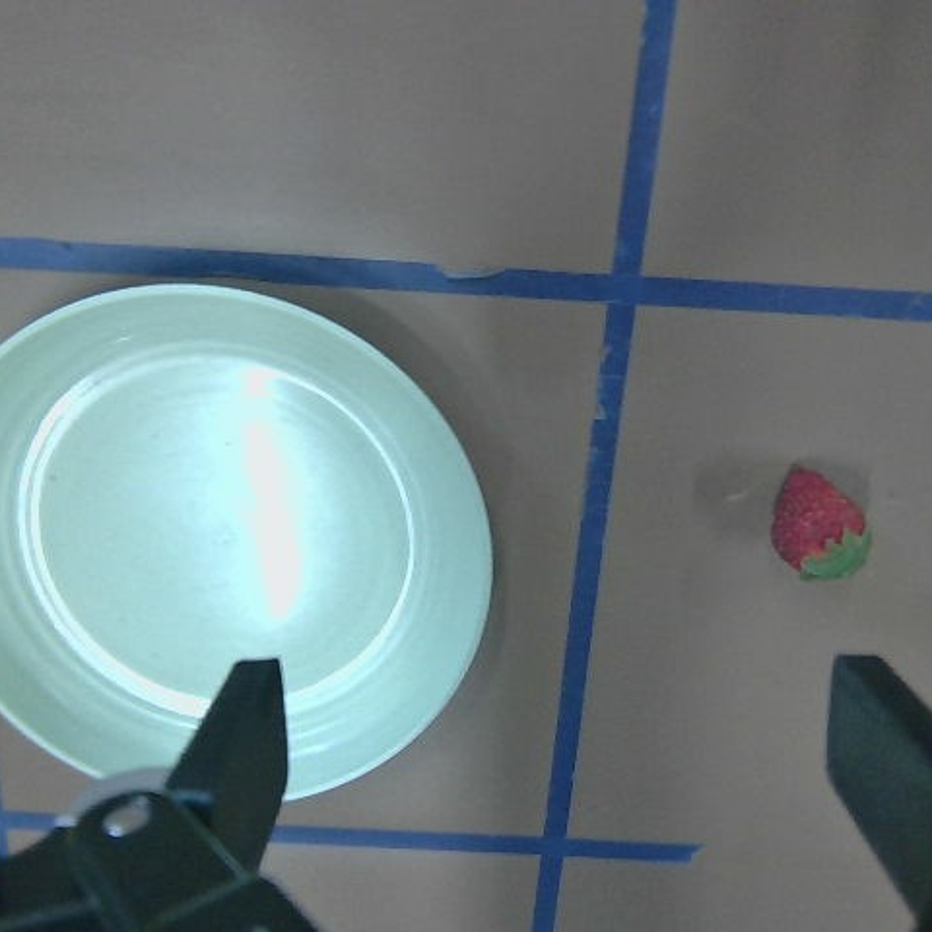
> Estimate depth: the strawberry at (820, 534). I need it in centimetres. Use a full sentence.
The range from the camera to the strawberry at (820, 534) is 30.7 cm.
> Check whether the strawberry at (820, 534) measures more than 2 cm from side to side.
Yes
